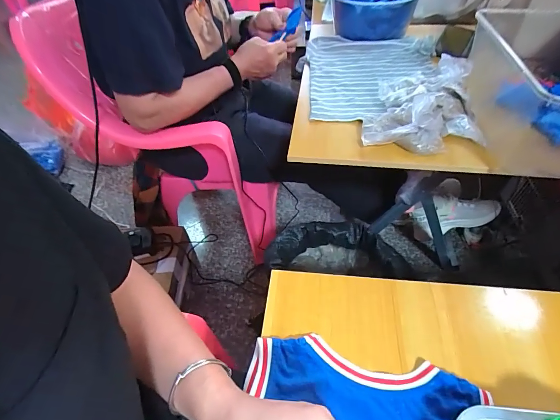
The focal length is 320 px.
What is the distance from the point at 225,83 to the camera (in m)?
0.717

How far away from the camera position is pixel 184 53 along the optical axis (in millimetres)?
699

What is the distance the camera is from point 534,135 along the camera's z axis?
57.2 centimetres

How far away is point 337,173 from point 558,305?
541 millimetres

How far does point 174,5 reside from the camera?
2.128 ft

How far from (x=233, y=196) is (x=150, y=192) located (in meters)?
0.382

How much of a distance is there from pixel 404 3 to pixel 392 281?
0.815 m

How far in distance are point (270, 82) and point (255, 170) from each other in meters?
0.336

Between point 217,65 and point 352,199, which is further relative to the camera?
point 352,199

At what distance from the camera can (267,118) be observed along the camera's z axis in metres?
0.870

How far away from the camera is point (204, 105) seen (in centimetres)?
73.2

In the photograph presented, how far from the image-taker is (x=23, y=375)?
0.566 ft

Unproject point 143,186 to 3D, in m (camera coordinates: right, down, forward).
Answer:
(-0.395, -0.069, 0.932)

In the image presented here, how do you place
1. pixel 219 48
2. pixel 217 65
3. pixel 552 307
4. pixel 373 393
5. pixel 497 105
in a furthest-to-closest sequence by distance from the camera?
pixel 219 48 > pixel 217 65 > pixel 497 105 > pixel 552 307 > pixel 373 393

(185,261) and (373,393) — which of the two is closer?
(373,393)

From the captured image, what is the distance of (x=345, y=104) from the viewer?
2.174 ft

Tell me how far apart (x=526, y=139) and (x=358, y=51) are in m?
0.462

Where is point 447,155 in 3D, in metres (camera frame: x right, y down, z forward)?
(0.282, -0.091, 0.541)

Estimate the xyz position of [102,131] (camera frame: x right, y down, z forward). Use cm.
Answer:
(-41.8, -18.5, 75.4)

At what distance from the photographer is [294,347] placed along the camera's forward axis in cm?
36.3

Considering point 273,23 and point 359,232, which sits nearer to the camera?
point 359,232

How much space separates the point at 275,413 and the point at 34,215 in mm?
209

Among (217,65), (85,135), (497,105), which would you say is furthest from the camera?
(85,135)
